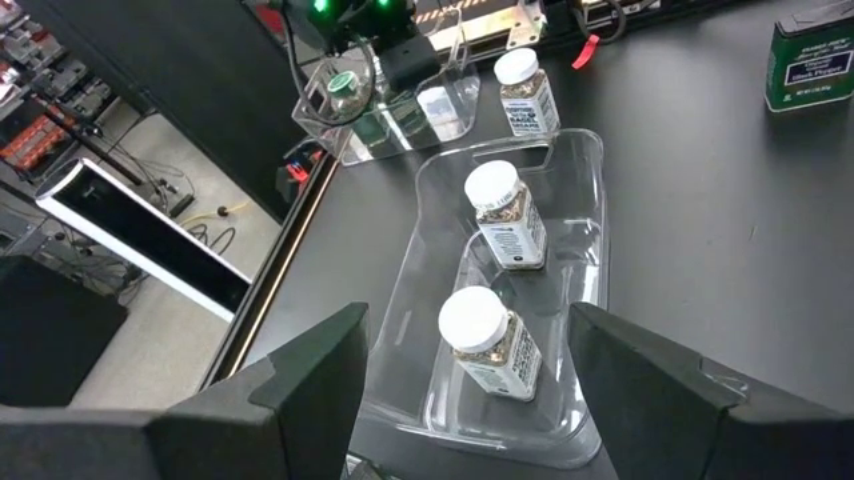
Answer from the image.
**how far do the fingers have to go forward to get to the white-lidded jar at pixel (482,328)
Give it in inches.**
Along the gripper's pointing direction, the white-lidded jar at pixel (482,328) lies ahead of the fingertips by 6 in.

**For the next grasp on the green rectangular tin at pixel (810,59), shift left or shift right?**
To bring the tool in line with the green rectangular tin at pixel (810,59), nudge it right.

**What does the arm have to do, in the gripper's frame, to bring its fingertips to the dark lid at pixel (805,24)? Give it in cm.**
Using the gripper's own axes, the move from the fingertips to the dark lid at pixel (805,24) is 29 cm right, 10 cm up and 29 cm forward.

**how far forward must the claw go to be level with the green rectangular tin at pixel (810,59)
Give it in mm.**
The gripper's remaining advance to be level with the green rectangular tin at pixel (810,59) is 295 mm.

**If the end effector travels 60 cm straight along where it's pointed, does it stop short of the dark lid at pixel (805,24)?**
No

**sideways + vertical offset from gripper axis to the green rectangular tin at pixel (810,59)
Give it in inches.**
To center the green rectangular tin at pixel (810,59) on the tool axis, the gripper moves 12 in right and 3 in up.

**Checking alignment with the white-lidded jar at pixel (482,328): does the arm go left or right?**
Measured against the claw, the white-lidded jar at pixel (482,328) lies right.

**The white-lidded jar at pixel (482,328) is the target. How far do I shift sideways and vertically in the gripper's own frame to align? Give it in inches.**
Aligning the claw with the white-lidded jar at pixel (482,328) in the gripper frame takes 1 in right and 4 in down.

